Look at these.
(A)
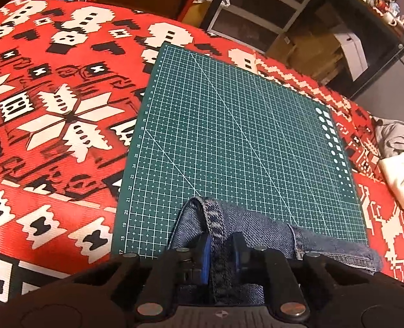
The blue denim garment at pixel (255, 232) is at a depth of 0.165 meters.
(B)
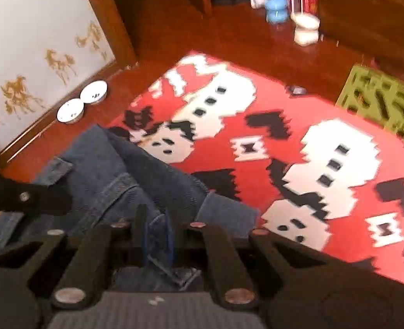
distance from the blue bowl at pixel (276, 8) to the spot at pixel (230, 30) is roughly 0.258 meters
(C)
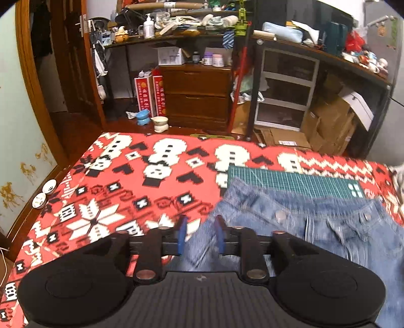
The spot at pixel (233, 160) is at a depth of 0.364 meters.
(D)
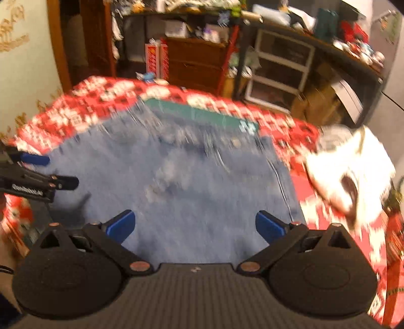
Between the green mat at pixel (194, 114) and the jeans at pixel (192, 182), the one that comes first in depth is the jeans.
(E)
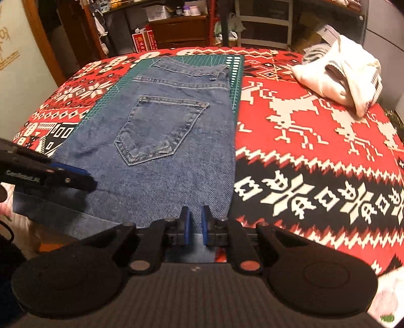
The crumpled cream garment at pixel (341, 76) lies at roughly 0.220 meters from the camera.
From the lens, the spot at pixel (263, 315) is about 0.032 meters away.
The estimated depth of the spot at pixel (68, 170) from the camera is 0.172 meters.
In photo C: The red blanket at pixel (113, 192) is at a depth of 0.298 meters.
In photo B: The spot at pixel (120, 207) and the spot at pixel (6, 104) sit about 1.148 meters from each other.
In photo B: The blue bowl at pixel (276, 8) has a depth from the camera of 1.220 meters.
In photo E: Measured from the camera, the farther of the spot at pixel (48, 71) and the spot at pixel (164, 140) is the spot at pixel (48, 71).
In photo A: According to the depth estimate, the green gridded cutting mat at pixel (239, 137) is 0.255 meters from the camera.
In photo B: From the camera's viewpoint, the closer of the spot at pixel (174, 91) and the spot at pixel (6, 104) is the spot at pixel (174, 91).
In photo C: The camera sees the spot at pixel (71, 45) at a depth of 1.175 meters.
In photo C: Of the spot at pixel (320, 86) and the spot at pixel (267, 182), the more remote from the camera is the spot at pixel (320, 86).
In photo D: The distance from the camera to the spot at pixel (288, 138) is 0.393 meters.
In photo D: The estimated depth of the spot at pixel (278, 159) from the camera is 0.324 meters.
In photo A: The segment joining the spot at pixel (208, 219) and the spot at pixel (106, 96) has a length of 0.158 meters.
